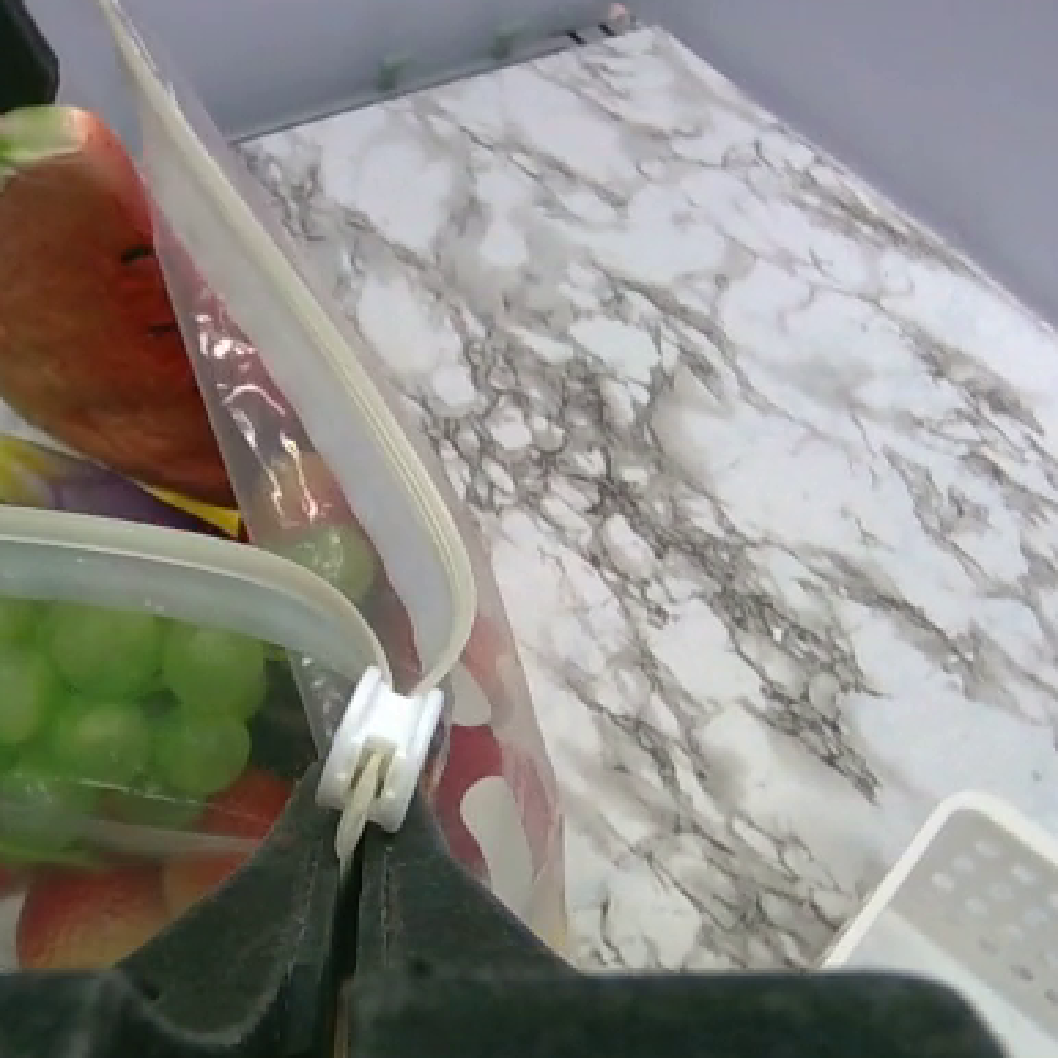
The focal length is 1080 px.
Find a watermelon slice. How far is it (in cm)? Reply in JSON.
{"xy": [50, 242], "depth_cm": 19.1}
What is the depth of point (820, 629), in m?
0.521
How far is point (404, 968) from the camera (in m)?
0.078
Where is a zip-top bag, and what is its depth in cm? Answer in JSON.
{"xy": [80, 541], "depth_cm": 14.4}
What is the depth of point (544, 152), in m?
0.712
